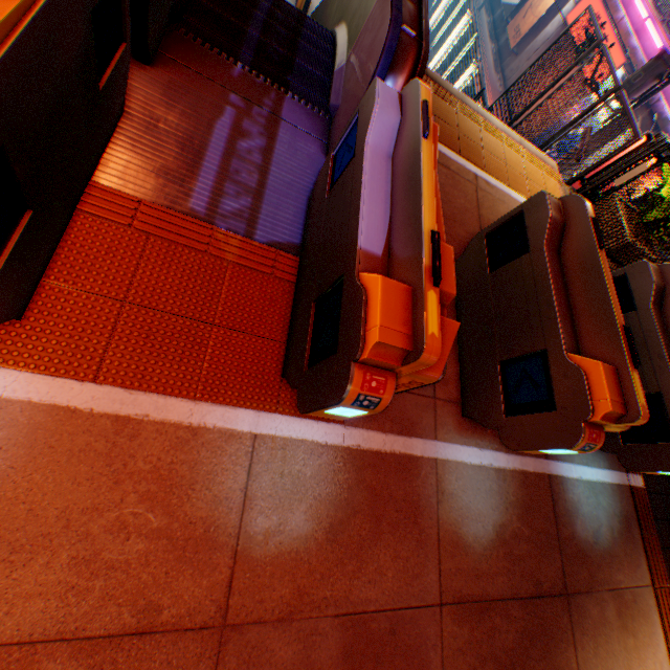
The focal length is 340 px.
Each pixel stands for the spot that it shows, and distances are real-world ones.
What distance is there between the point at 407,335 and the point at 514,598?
271 cm

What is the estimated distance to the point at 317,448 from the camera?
2314 millimetres

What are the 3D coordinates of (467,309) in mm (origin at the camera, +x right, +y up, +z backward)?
(1311, 254, -3316)

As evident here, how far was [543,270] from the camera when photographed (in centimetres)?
269

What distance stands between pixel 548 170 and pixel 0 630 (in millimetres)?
7861

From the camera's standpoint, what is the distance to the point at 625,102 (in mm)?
5488

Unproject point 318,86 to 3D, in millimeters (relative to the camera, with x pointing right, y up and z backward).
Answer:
(-171, 2622, -3533)

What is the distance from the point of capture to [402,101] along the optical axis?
7.26 feet

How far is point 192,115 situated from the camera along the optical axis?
2652 mm

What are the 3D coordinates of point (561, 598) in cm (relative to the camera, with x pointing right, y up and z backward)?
(199, -231, -294)

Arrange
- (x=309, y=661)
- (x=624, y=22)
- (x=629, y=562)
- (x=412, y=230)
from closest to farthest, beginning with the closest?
(x=412, y=230) → (x=309, y=661) → (x=629, y=562) → (x=624, y=22)

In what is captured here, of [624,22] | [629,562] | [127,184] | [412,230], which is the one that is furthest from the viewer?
[624,22]

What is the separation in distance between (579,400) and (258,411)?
6.97ft

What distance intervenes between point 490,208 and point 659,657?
16.8 ft

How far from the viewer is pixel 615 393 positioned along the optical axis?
7.07 ft

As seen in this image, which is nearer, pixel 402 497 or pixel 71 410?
pixel 71 410

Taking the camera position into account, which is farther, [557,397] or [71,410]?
[557,397]

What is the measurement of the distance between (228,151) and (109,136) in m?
0.82

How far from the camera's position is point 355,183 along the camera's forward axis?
202 centimetres

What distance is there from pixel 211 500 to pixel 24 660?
897 mm

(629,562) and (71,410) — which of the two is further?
(629,562)

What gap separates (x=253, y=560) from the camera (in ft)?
6.33

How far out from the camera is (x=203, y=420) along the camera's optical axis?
6.66 ft
